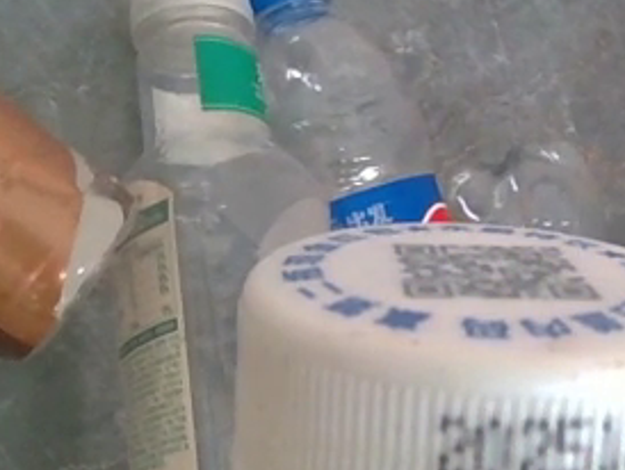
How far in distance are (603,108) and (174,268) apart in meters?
0.358

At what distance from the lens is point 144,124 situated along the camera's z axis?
0.989ft

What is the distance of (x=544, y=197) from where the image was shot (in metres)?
0.360

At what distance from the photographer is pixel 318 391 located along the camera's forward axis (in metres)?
0.066

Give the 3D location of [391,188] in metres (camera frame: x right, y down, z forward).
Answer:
(0.028, -0.016, 0.318)

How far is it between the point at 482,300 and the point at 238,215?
20.1cm

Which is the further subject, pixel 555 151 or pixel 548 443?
pixel 555 151

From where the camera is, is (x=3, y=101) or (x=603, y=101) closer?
(x=3, y=101)

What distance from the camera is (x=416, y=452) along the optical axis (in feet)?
0.203

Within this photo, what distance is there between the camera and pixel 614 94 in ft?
1.785

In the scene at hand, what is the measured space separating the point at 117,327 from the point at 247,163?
6.2 cm

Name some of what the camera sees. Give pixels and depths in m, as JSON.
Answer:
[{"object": "green-labelled bottle", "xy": [185, 85], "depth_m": 0.290}, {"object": "blue-capped bottle", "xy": [322, 96], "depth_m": 0.321}, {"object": "white-capped bottle", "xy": [482, 393], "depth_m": 0.061}]

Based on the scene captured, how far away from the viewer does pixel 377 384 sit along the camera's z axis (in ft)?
0.205

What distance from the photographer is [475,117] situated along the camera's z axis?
1.467 ft

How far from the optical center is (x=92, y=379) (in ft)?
0.946

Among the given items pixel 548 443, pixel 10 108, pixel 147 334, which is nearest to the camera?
pixel 548 443

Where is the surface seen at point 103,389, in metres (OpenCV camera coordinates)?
(-0.064, 0.048, 0.290)

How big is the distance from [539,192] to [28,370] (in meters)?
0.204
